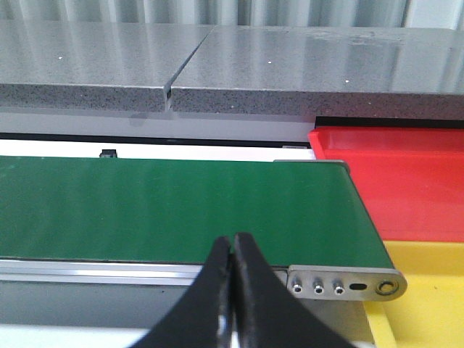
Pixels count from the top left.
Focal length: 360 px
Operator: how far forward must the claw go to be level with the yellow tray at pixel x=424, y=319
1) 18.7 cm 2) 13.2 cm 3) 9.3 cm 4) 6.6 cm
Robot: 2) 13.2 cm
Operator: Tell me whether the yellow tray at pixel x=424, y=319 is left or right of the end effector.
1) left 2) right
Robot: 2) right
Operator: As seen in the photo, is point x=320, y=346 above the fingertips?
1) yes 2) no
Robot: 2) no
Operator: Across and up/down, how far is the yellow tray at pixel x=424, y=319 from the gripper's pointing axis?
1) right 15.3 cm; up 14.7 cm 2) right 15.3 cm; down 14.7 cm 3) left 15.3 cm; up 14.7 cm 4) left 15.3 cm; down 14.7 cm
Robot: 2) right 15.3 cm; down 14.7 cm
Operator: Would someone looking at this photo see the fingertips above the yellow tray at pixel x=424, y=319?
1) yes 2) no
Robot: 1) yes
